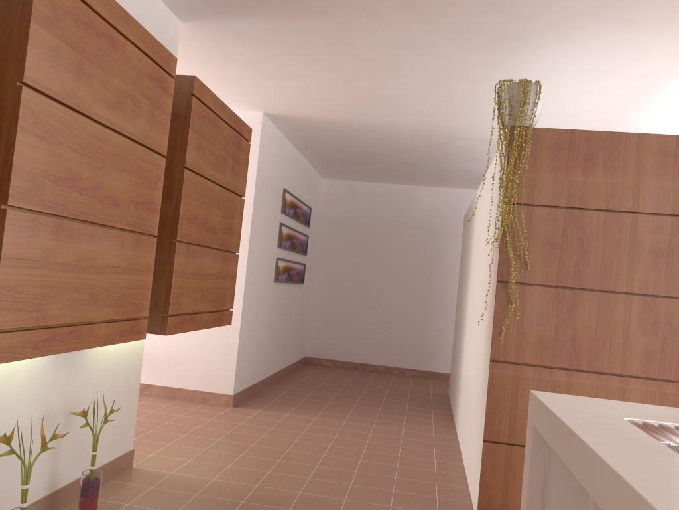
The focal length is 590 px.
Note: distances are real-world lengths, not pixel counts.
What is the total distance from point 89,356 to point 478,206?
310 cm

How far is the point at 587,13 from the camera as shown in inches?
110

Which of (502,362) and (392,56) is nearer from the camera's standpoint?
(502,362)

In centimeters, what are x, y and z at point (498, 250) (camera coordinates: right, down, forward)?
(82, -3, 305)

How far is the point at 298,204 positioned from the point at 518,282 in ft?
13.0

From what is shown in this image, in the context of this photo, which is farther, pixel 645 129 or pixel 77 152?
pixel 645 129

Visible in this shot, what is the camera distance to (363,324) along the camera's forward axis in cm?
778

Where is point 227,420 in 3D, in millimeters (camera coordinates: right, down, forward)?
(-852, 1249, 4458)

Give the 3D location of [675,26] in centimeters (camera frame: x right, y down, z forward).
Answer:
(162, -110, 284)

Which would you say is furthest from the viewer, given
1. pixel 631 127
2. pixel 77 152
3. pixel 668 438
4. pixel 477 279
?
pixel 631 127

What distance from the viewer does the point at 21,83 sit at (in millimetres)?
1627

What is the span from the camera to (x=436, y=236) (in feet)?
25.3

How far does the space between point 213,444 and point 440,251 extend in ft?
15.2

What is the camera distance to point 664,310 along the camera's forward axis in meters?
2.86

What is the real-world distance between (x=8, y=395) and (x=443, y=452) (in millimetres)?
2894

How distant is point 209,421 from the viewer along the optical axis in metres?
4.37

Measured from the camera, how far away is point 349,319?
7811 mm

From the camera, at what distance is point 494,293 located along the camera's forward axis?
3021 mm

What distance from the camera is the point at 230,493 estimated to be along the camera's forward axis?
117 inches

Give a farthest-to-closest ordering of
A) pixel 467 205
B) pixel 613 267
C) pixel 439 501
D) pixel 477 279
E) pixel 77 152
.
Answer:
pixel 467 205 > pixel 477 279 > pixel 439 501 > pixel 613 267 > pixel 77 152

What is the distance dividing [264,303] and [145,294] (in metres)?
3.22

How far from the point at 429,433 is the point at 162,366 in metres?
2.29
